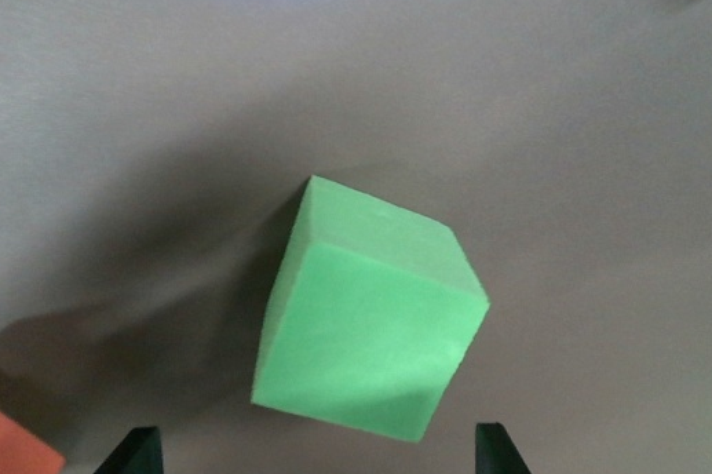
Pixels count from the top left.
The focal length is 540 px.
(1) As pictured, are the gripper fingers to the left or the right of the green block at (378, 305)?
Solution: left
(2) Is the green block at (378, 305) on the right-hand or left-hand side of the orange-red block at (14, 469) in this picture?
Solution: right
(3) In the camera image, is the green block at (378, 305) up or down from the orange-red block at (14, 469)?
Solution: up
